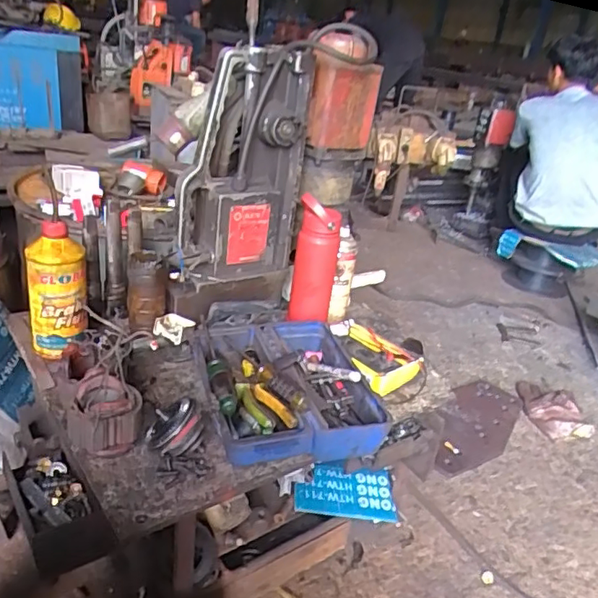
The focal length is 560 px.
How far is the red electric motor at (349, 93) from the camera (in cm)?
113.0
